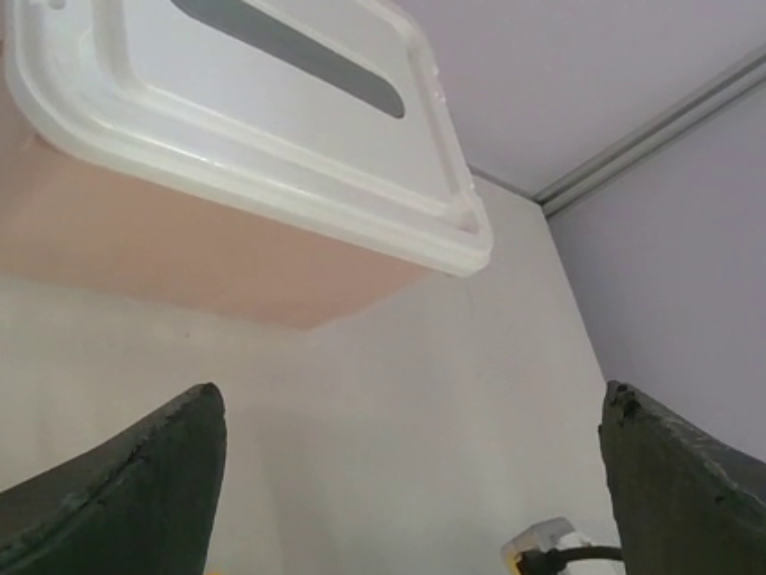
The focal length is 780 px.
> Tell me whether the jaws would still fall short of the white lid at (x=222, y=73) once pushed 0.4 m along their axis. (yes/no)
No
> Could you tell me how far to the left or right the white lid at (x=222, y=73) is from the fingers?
About 89 mm to the left, I think.
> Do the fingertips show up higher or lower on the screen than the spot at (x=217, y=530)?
In the image, the fingertips appear higher than the spot at (x=217, y=530).
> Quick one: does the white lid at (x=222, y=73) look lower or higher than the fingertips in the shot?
In the shot, the white lid at (x=222, y=73) appears higher than the fingertips.
